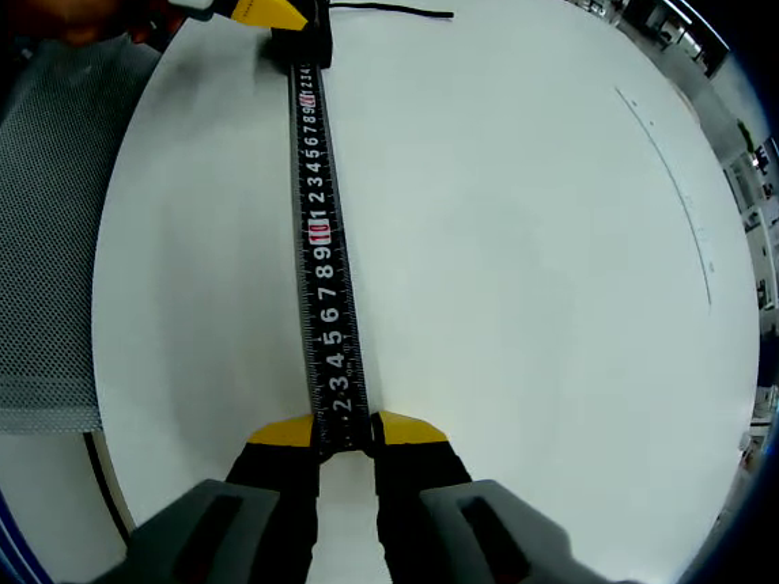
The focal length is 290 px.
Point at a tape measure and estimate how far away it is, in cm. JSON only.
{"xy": [328, 318], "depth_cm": 12.1}
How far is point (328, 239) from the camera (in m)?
0.133
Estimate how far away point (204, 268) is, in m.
0.147
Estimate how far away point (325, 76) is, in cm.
17.9
